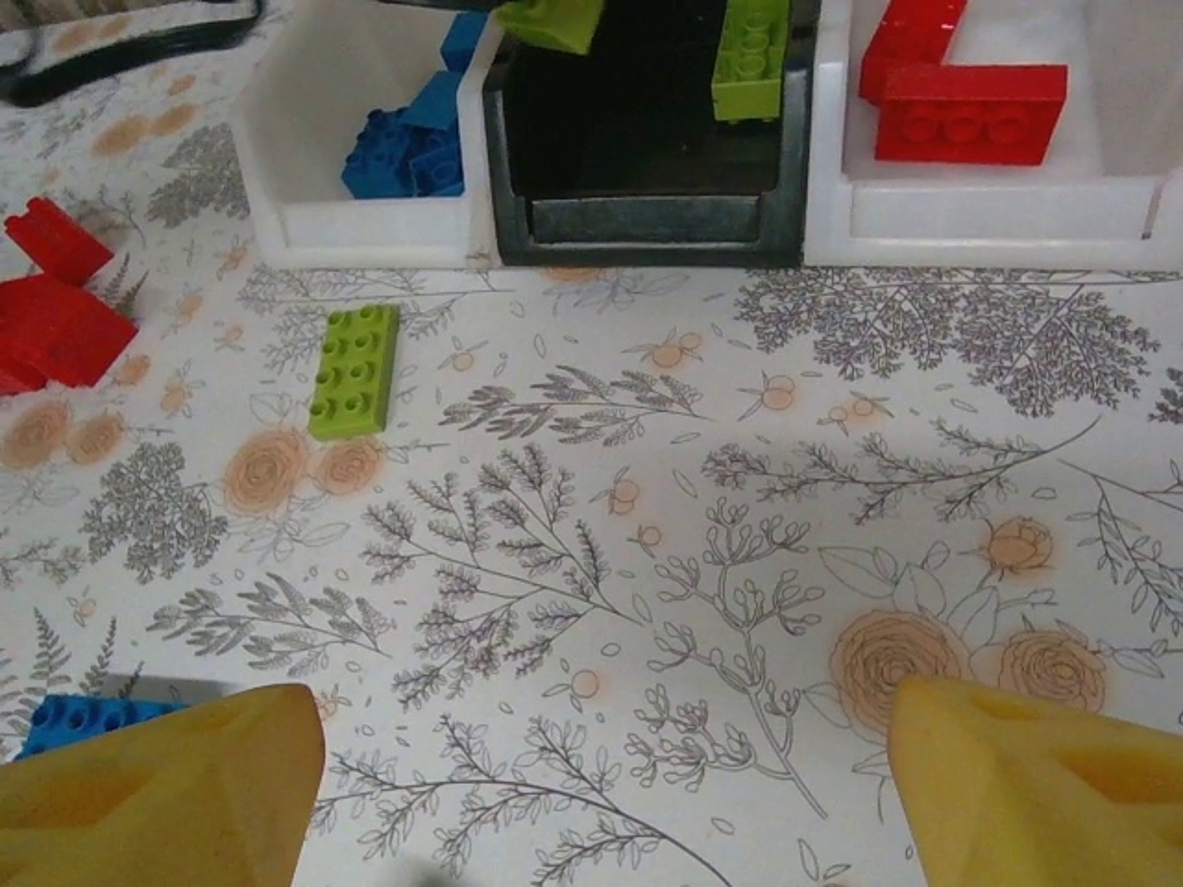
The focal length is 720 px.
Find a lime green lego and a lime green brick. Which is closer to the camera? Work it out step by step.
Lime green lego: pixel (352, 398), depth ≈ 30.3 cm
Lime green brick: pixel (561, 26), depth ≈ 24.1 cm
Compare the depths: 24.1 < 30.3
Closer to the camera: lime green brick
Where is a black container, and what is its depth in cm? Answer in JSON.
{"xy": [614, 165], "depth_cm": 34.2}
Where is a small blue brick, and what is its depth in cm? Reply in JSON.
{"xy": [63, 721], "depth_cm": 25.3}
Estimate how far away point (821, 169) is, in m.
0.247
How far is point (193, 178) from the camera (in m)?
0.437
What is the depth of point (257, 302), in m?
0.367
